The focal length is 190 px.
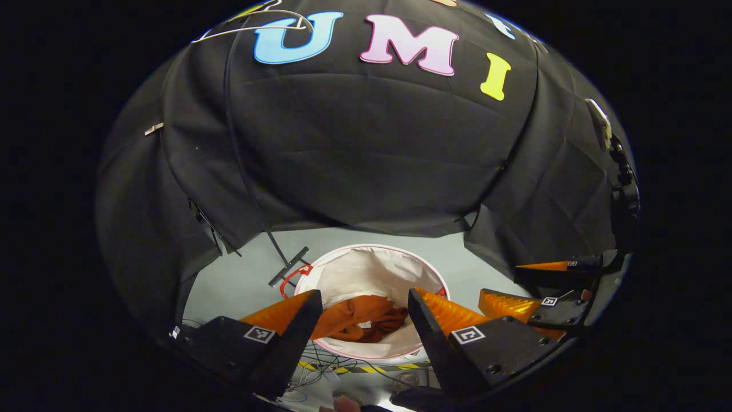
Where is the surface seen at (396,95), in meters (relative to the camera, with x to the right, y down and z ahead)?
(0.101, -0.423, 0.491)

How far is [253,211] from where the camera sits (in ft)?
2.752

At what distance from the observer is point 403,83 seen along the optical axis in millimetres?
457

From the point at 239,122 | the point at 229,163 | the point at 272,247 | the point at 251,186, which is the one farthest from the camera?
the point at 272,247

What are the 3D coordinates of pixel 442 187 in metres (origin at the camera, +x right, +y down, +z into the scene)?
(0.375, -0.113, 0.831)

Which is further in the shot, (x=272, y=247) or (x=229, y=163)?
(x=272, y=247)

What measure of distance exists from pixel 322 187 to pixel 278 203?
256 millimetres

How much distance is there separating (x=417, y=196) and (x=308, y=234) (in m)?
0.668

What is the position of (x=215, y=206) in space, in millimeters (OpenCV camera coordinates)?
(-764, -13, 699)

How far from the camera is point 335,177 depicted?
2.441ft

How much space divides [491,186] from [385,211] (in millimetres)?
657

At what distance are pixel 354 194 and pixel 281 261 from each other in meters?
0.579

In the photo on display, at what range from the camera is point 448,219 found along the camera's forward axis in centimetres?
107.4

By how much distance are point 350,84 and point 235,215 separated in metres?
0.886

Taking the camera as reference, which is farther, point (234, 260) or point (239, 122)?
point (234, 260)

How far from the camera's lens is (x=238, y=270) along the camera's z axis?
80.5cm

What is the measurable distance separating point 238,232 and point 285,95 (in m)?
0.860

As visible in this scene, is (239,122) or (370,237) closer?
(239,122)

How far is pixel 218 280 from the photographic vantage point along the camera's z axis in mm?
728

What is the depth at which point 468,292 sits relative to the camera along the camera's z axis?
922 mm

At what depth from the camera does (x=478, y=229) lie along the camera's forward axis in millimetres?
1022

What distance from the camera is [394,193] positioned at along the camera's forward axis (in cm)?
83.1

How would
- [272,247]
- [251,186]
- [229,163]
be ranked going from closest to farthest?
[229,163] → [251,186] → [272,247]
